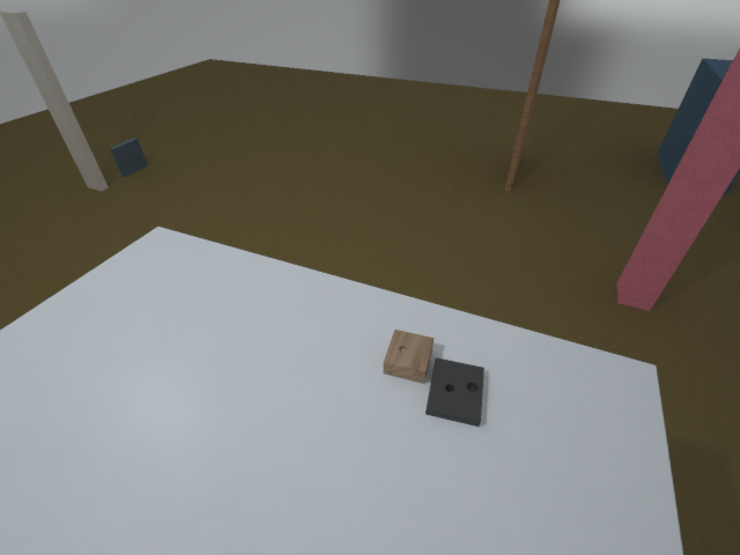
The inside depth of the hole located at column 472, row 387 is 0.4 inches.
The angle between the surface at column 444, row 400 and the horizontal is 0 degrees.
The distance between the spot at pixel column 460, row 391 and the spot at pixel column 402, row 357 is 3.5 inches.
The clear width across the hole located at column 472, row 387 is 0.6 inches.
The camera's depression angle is 40 degrees.
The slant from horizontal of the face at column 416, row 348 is 0 degrees.
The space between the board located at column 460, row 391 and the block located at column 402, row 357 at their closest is 0.3 inches.
